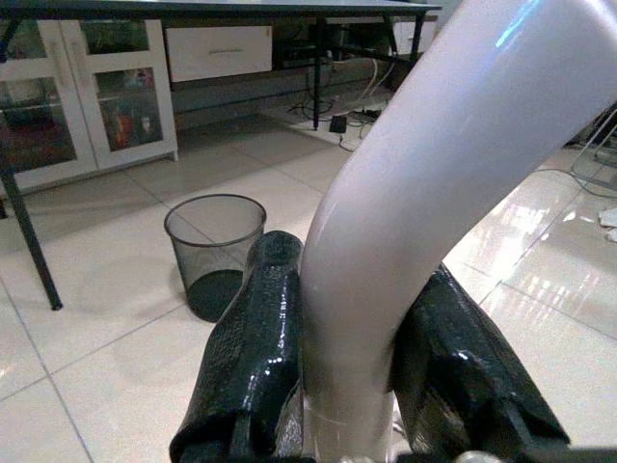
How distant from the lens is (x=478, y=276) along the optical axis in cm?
111.5

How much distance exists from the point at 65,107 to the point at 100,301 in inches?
29.26

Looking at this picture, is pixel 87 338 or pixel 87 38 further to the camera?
pixel 87 38

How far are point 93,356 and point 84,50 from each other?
99.4cm

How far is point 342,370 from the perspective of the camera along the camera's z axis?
0.236ft

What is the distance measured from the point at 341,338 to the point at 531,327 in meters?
1.07

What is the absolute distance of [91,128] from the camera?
138.3 centimetres

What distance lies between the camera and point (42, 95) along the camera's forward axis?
1.26 meters

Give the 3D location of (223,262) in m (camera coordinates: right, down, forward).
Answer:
(-0.175, 0.076, 0.827)

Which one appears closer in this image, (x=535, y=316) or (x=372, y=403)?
(x=372, y=403)

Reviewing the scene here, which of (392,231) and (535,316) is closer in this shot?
(392,231)

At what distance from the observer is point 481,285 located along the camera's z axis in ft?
3.55

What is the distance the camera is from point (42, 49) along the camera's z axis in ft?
3.94

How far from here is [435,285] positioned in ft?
0.21

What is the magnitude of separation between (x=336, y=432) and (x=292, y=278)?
4.0cm

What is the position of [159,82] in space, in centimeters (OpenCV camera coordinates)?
(-55.4, -54.7, 147.4)

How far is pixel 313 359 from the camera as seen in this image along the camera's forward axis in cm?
7.4

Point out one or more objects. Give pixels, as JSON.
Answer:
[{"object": "dustpan handle", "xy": [423, 193]}]
